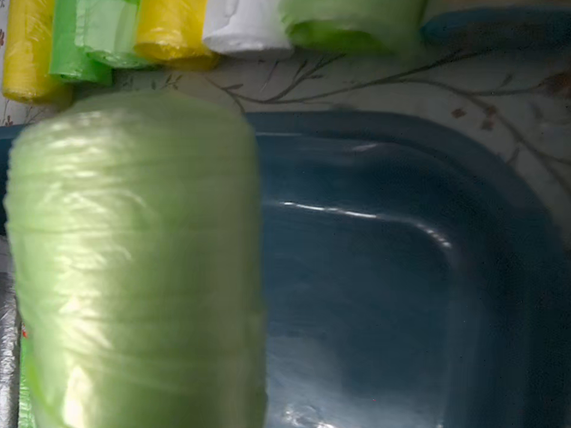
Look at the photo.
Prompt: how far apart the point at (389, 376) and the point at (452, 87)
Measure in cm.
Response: Somewhere around 11.3 cm.

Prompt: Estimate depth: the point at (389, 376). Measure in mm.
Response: About 191 mm from the camera.

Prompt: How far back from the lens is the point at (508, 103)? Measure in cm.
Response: Maybe 18.3 cm.

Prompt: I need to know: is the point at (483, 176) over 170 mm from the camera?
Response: no

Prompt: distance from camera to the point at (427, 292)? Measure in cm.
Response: Its depth is about 18.6 cm.

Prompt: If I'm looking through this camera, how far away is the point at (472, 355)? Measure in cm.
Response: Depth: 17.8 cm.

